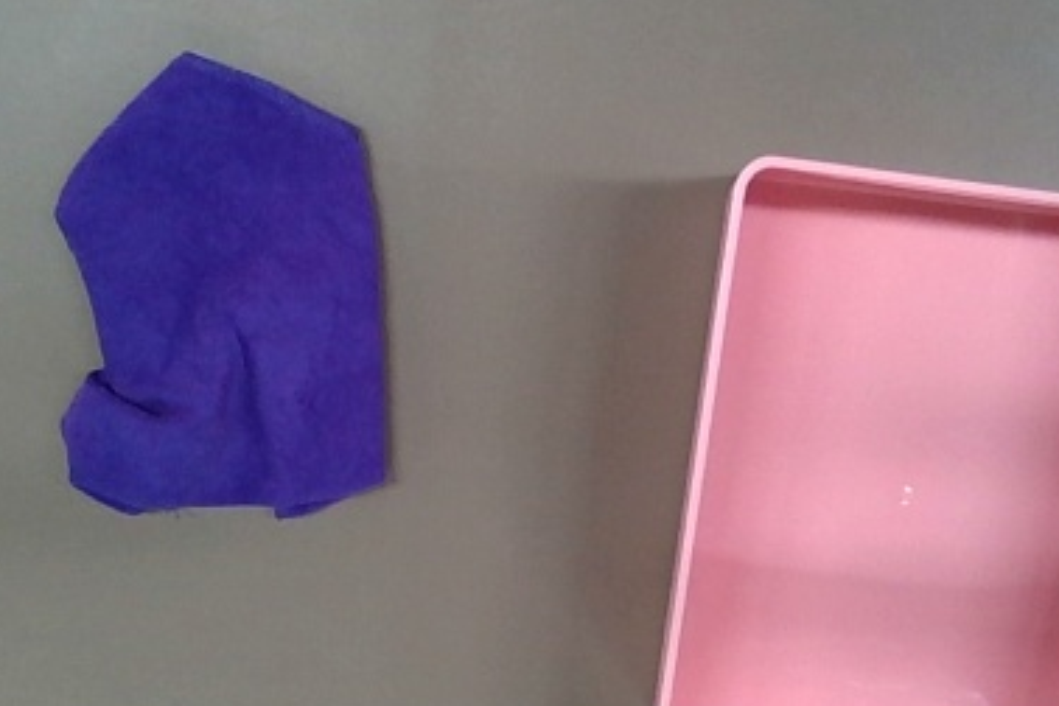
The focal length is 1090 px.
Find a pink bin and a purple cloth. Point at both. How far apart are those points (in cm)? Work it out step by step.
Pink bin: pixel (995, 410), depth ≈ 54.8 cm
Purple cloth: pixel (217, 217), depth ≈ 53.1 cm
Offset across the image ≈ 40.0 cm
Depth offset = 54.8 - 53.1 = 1.7 cm
Straight-line distance = √(offset across the image² + depth offset²) = √(40.0² + 1.7²) = 40.0 cm
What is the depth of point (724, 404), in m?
0.55
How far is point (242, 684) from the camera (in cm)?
59.9
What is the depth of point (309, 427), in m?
0.55
